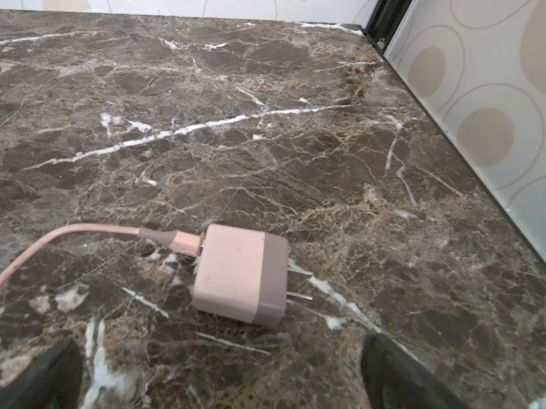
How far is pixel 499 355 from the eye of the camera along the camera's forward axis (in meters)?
0.191

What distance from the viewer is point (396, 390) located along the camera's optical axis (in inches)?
3.44

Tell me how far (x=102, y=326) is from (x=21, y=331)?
39 mm

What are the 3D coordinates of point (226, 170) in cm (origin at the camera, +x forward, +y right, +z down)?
(21.6, -3.6, -2.4)

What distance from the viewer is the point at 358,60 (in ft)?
1.137

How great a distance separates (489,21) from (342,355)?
35.0 centimetres

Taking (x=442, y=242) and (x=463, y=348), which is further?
(x=442, y=242)

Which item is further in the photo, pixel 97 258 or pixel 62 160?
pixel 62 160

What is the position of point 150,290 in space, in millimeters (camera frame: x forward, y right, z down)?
(157, -69, 45)

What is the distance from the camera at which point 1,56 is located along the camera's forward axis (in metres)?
0.225

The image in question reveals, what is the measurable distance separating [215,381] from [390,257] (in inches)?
5.13

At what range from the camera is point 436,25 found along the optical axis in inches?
15.08

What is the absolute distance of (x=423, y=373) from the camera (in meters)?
0.087

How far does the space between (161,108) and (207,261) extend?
0.150m

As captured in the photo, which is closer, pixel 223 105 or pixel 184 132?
pixel 184 132

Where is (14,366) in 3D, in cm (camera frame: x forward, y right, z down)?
(12.2, -12.1, 7.2)

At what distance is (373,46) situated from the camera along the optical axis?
372 millimetres

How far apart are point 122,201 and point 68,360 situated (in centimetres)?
11.7

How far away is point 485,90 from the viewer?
0.340 metres

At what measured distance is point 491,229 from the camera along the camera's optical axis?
9.57 inches

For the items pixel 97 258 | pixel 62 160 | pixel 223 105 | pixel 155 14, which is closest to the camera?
pixel 97 258

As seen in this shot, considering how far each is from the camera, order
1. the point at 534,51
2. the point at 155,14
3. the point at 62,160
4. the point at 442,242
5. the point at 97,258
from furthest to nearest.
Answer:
1. the point at 155,14
2. the point at 534,51
3. the point at 442,242
4. the point at 62,160
5. the point at 97,258

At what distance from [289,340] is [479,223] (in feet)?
0.560
